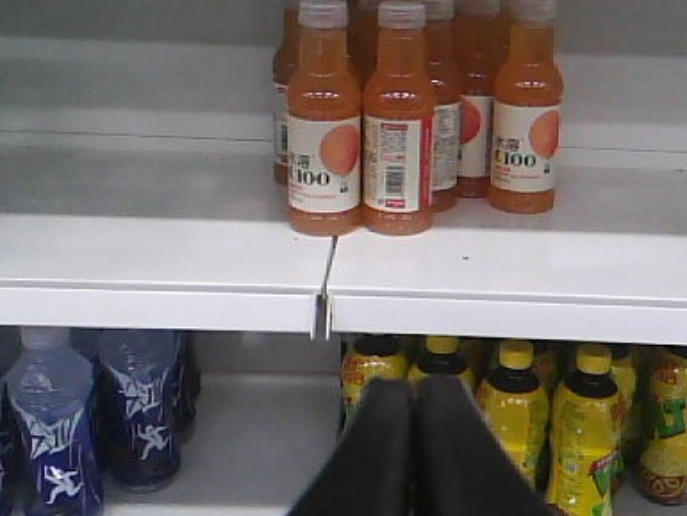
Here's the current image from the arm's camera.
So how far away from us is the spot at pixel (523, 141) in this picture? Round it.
31 in
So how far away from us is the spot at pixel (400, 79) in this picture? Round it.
29 in
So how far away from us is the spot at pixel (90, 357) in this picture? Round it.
34 in
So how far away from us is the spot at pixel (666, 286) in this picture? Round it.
27 in
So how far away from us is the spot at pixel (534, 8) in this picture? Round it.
30 in
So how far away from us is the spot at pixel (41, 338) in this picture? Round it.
31 in
